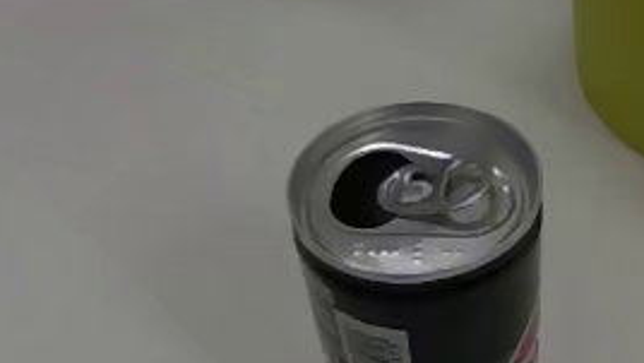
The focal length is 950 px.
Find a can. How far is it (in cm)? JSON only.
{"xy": [421, 263], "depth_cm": 18.1}
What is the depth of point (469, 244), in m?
0.18
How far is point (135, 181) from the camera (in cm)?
34.9
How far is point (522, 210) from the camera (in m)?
0.19
